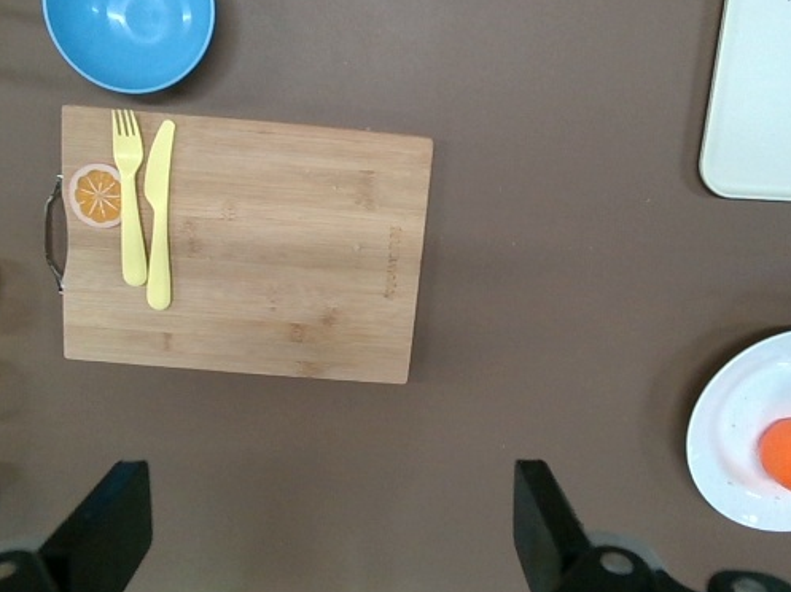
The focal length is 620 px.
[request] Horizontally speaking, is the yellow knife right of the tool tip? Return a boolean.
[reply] false
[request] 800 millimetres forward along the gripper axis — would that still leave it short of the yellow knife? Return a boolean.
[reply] false
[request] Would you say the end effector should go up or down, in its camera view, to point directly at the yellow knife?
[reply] up
